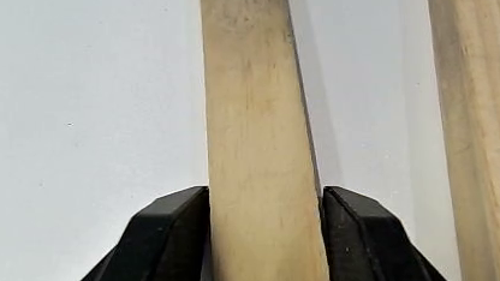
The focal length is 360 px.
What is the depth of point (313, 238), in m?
0.086
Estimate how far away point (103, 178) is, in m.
0.102
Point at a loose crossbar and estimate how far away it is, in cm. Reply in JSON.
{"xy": [253, 82], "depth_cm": 10.3}
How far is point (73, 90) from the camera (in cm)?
11.1
